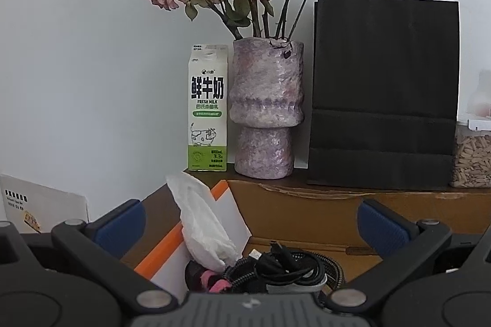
grip width for the milk carton at (207, 107) (cm):
7.1
the milk carton at (207, 107) size along longest axis (cm):
23.6
estimated 3D distance, the white tissue at (202, 228) to the open cardboard box at (344, 214) (cm):
17.2
which farther the white tissue at (202, 228) or the open cardboard box at (344, 214):
open cardboard box
